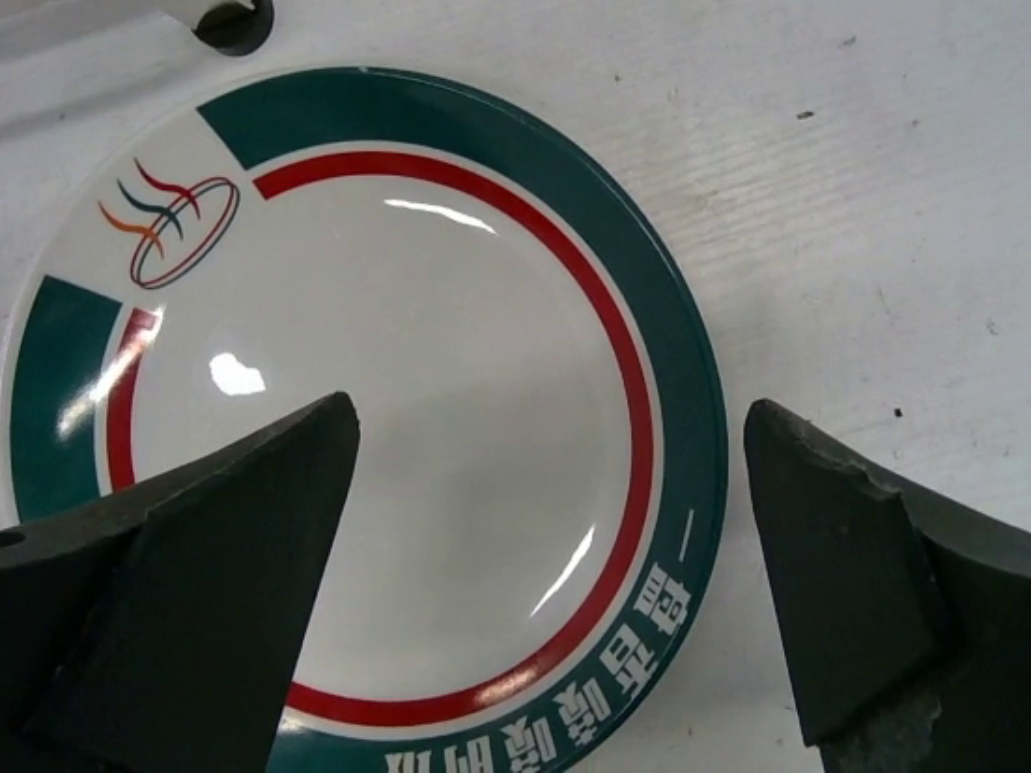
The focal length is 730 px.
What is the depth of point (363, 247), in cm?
20.6
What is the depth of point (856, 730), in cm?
9.2
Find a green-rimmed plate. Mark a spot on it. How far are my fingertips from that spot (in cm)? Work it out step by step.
Where the fingertips would meet: pixel (548, 417), depth ~ 14.9 cm
Green-rimmed plate: pixel (411, 437), depth ~ 20.5 cm
Ahead = object depth - fingertip depth = 20.5 - 14.9 = 5.6 cm
Right of the fingertips ~ -4.1 cm
Down from the fingertips ~ 1.2 cm
Straight-line distance = sqrt(ahead**2 + right**2 + down**2) = sqrt(5.6**2 + (-4.1)**2 + 1.2**2) = 7.0 cm
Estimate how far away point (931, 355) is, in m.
0.191
